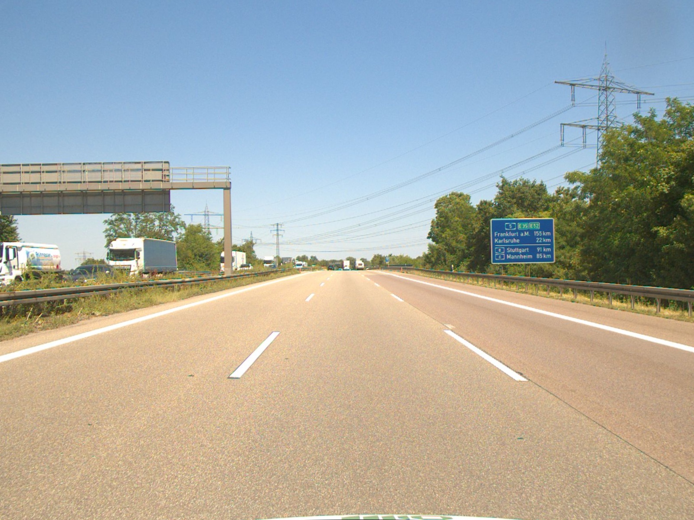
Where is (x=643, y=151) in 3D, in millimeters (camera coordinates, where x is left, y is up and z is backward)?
(-13434, 4665, -31457)

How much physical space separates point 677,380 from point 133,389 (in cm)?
686

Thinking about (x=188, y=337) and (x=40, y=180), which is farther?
(x=40, y=180)

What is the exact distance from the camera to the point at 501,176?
213 feet

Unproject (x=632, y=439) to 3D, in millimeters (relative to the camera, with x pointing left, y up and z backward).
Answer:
(-2514, -1503, -6125)

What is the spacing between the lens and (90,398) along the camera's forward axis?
25.7 feet

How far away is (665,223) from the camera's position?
31246 mm

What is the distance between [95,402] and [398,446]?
355cm

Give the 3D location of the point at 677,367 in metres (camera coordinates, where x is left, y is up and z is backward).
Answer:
(-4.79, -1.48, -10.05)

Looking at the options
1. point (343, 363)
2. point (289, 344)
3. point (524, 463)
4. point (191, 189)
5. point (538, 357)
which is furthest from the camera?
point (191, 189)

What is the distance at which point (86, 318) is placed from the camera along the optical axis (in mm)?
18773

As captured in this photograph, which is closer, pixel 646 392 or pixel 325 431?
pixel 325 431

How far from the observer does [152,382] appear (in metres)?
8.81

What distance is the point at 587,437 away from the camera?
6.08 meters

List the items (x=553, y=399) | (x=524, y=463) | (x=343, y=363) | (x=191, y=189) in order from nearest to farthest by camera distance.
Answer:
(x=524, y=463) < (x=553, y=399) < (x=343, y=363) < (x=191, y=189)

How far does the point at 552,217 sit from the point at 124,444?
46793 millimetres

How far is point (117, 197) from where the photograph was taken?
2009 inches

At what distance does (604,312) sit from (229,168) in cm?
3494

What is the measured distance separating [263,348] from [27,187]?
4420 centimetres

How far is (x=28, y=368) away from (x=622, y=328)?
12.6 metres

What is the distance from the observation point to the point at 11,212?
5105 cm

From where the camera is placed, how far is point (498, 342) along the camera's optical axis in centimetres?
1322

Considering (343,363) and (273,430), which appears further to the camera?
(343,363)
